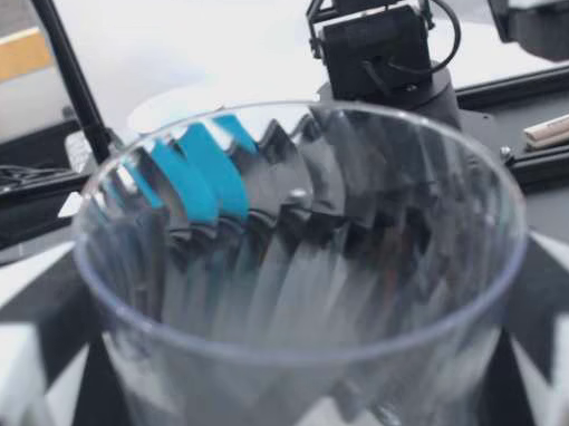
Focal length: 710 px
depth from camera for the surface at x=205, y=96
It's about 68 centimeters away.

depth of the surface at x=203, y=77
I'd estimate 86 centimeters.

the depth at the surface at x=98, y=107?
Roughly 81 centimeters from the viewpoint.

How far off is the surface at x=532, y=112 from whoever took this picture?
I'd estimate 73 centimeters.

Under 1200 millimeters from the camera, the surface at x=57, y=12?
yes

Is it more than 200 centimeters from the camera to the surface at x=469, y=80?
no

